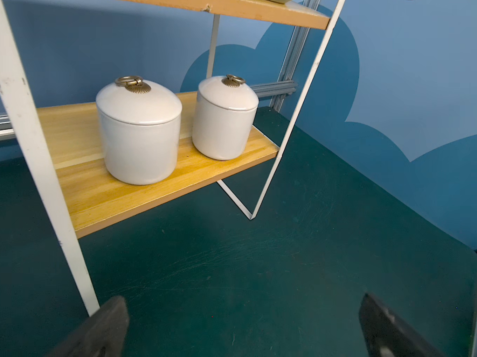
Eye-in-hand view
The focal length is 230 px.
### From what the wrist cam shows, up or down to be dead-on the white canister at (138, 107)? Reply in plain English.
In the camera picture, the vertical way to aim at the white canister at (138, 107) is up.

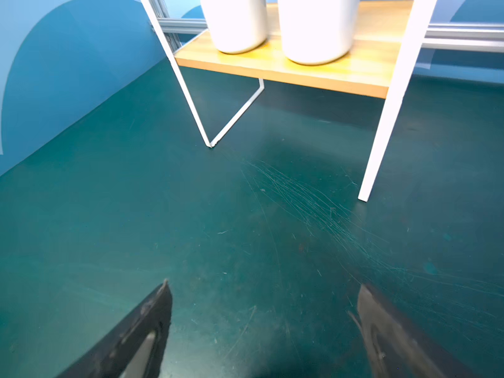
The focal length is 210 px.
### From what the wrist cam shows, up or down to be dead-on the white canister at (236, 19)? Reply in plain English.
In the camera picture, the vertical way to aim at the white canister at (236, 19) is up.

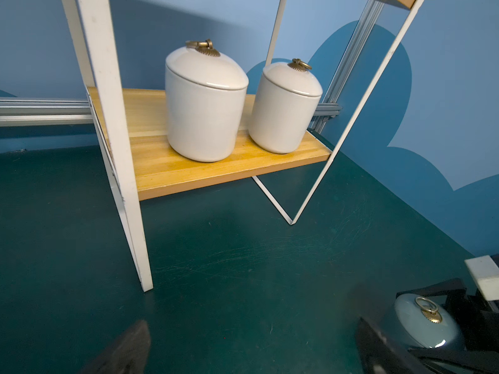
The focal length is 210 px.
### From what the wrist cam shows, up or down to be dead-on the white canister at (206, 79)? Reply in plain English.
In the camera picture, the vertical way to aim at the white canister at (206, 79) is up.

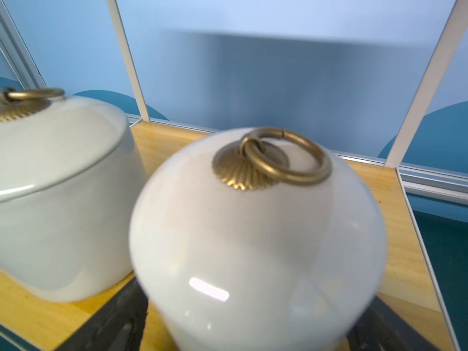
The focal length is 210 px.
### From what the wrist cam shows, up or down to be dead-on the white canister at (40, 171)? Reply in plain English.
In the camera picture, the vertical way to aim at the white canister at (40, 171) is up.

